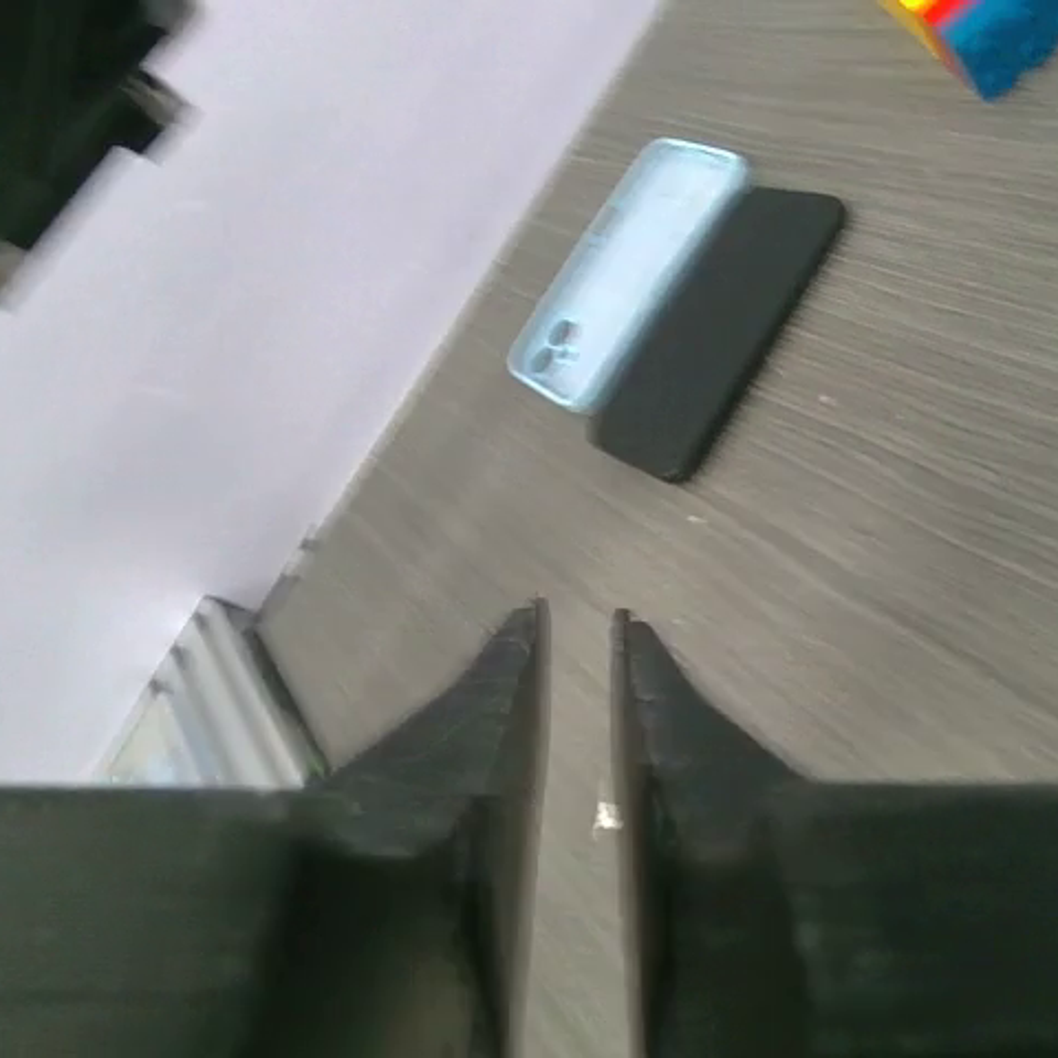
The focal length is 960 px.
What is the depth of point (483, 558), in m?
0.49
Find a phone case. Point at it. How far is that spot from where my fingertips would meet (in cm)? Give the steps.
Where the fingertips would meet: at (574, 640), depth ≈ 14.9 cm
Phone case: at (695, 362), depth ≈ 43.4 cm
Ahead = object depth − fingertip depth = 43.4 − 14.9 = 28.5 cm
Right of the fingertips ≈ 4.9 cm
Down from the fingertips ≈ -9.4 cm
Straight-line distance = √(ahead² + right² + down²) = √(28.5² + 4.9² + (-9.4)²) = 30.4 cm
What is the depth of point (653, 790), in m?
0.08
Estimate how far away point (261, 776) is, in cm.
54.6
